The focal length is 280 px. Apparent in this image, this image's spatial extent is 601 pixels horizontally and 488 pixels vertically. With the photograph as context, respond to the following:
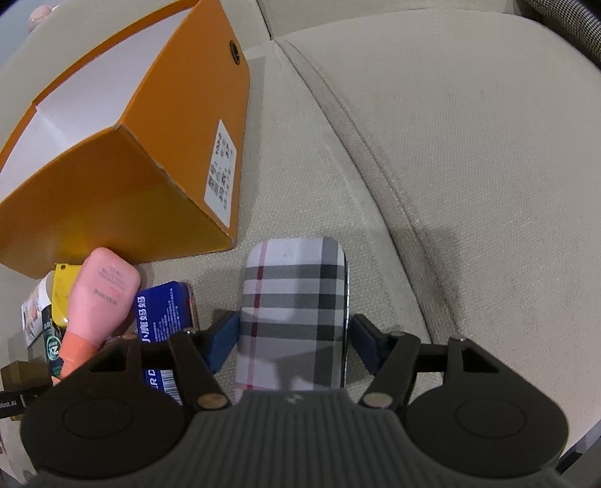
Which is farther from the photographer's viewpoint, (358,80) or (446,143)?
(358,80)

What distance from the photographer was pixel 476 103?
20.0 cm

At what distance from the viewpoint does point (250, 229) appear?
0.192 m

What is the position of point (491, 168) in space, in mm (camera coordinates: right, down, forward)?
(151, -65, 174)

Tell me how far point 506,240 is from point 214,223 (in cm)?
19.0

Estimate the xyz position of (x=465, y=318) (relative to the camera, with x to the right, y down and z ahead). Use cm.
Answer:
(10.2, 4.0, 14.5)

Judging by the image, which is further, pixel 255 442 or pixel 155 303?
pixel 155 303

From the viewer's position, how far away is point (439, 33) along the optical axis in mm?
267

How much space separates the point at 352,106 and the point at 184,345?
0.231 metres

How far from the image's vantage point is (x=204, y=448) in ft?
0.130

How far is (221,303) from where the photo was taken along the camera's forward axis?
17.3 centimetres

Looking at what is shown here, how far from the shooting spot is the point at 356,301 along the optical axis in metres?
0.164

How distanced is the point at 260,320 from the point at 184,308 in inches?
2.38

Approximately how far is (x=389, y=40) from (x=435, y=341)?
35.1cm

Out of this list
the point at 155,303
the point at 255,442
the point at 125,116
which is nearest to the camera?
the point at 255,442

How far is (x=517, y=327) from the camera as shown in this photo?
0.437 ft

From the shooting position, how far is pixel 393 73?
0.774ft

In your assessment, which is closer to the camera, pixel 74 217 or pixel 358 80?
pixel 74 217

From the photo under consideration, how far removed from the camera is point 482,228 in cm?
16.1

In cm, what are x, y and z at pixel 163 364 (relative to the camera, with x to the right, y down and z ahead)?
(-4.5, 3.8, 8.1)

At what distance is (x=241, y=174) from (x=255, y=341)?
137 mm

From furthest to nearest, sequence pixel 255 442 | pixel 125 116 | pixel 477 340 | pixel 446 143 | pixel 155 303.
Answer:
pixel 446 143, pixel 155 303, pixel 477 340, pixel 125 116, pixel 255 442

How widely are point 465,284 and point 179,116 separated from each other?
7.39 inches
